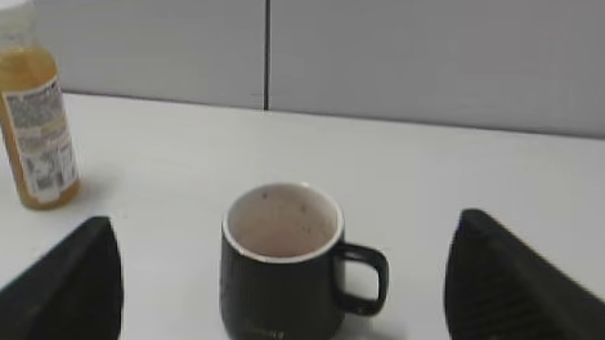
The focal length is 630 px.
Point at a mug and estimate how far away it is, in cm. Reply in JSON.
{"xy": [282, 289], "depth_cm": 38.7}
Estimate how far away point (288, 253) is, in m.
0.470
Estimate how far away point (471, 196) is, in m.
0.571
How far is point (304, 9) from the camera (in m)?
0.612
